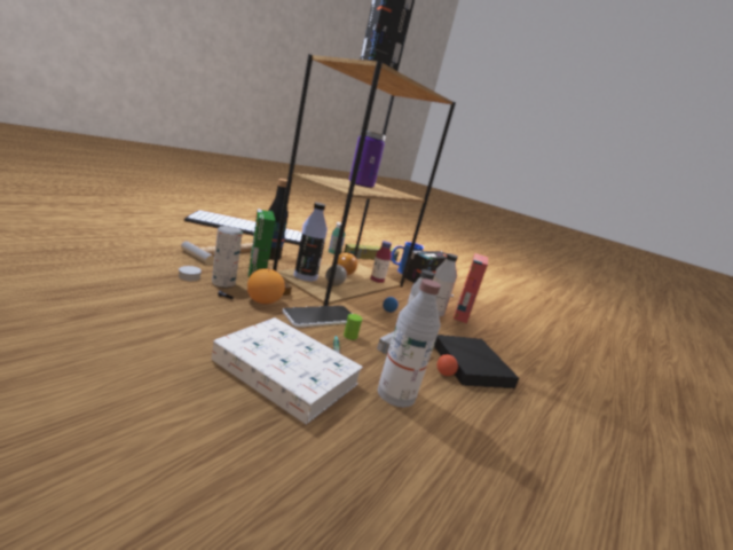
Between the can at column 227, row 256 and the box at column 261, row 241, how far is it (centimetres)? A rough figure will do. 8
which is nearer, the jar at column 369, row 159 or the can at column 227, row 256 can
Tell me which of the bottle at column 312, row 244 and the point at column 441, row 340 is more distant from the lens. bottle at column 312, row 244
Between the point at column 259, row 350 and the point at column 235, row 319, how much farther out is the latter (centimetres)? A rough figure will do. 14
The point at column 383, row 48 nearer to the lens than the point at column 643, row 539? No.
What's the depth to the box at column 261, row 241 (centimetres)? A rough figure will do. 88
What's the depth to the point at column 297, row 355 (centimetres)? A rough figure will do. 62
So is the point at column 344, row 288 further from the camera than 50 cm, would you say? Yes.
